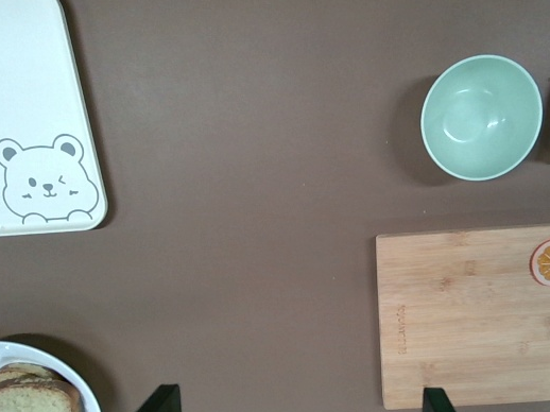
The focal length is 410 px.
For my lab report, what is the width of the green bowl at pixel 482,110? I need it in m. roughly 0.117 meters
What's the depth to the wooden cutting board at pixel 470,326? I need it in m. roughly 0.512 meters
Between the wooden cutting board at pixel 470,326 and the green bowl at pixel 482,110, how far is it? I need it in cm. roughly 25.6 centimeters
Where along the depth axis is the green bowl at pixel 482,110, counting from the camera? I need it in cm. roughly 44.4 centimeters
